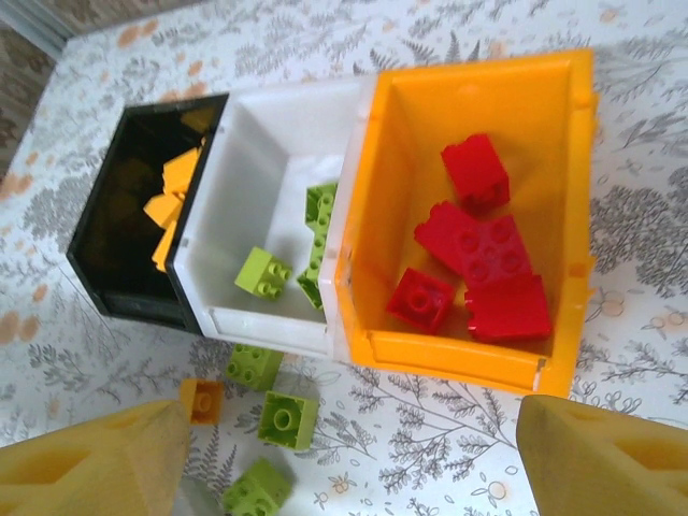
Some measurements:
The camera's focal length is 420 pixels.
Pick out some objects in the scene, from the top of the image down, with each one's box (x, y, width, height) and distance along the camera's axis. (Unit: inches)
1. orange plastic bin: [335, 49, 262, 348], 9.9 in
2. white plastic bin: [174, 76, 202, 284], 13.8 in
3. red toy brick: [441, 134, 69, 79], 10.4 in
4. orange toy brick: [163, 148, 37, 46], 14.9 in
5. green toy brick: [305, 183, 33, 48], 12.5 in
6. orange toy brick: [144, 194, 39, 35], 14.6 in
7. red toy brick: [414, 201, 65, 73], 10.3 in
8. red toy brick: [453, 215, 79, 75], 8.3 in
9. orange toy brick: [152, 220, 24, 52], 13.9 in
10. green toy brick: [304, 234, 22, 50], 11.4 in
11. green toy brick: [234, 247, 58, 52], 12.0 in
12. red toy brick: [387, 268, 69, 66], 10.4 in
13. green toy brick: [297, 271, 25, 39], 11.7 in
14. red toy brick: [464, 275, 87, 68], 9.0 in
15. green toy brick: [226, 344, 58, 47], 11.8 in
16. orange toy brick: [180, 378, 44, 47], 12.2 in
17. green toy brick: [258, 391, 61, 59], 11.1 in
18. green toy brick: [223, 458, 68, 58], 10.2 in

